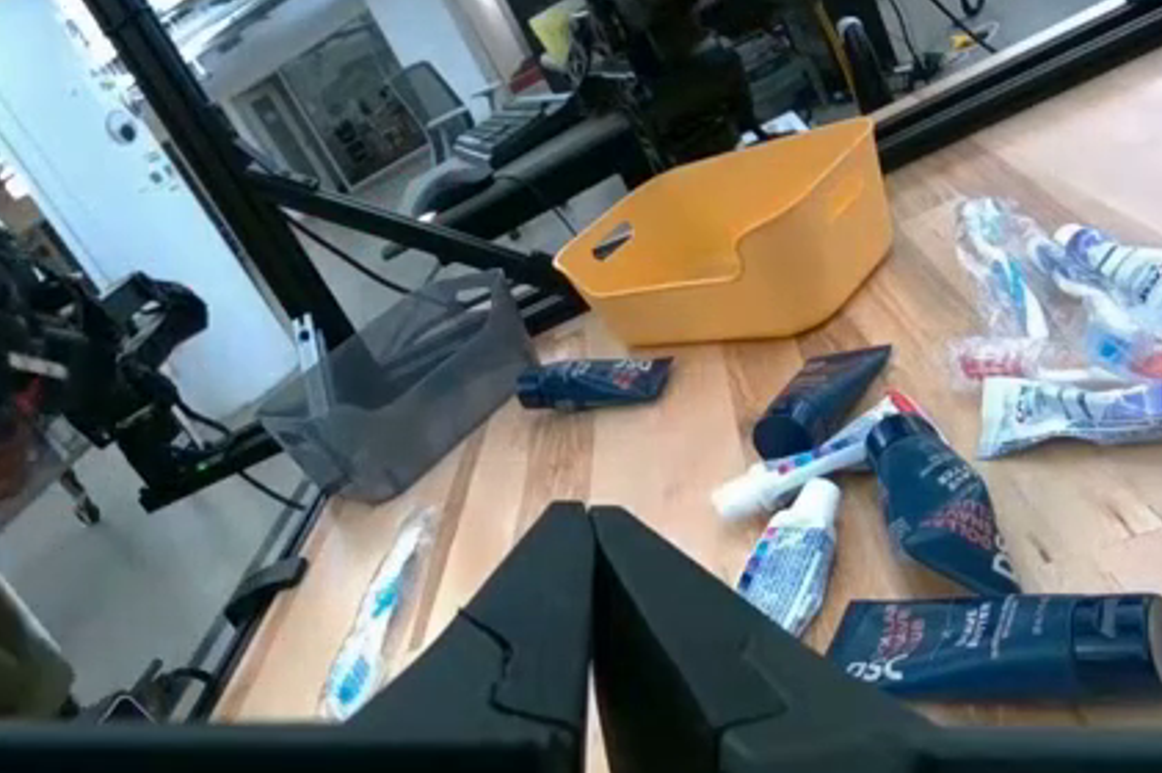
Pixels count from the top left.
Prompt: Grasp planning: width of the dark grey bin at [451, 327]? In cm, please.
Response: Close to 20.0 cm.

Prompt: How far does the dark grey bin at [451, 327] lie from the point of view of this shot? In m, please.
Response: 0.725 m, roughly.

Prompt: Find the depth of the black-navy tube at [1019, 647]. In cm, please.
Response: 25.0 cm.

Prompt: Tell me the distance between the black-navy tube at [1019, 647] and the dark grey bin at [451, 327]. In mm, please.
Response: My estimate is 525 mm.

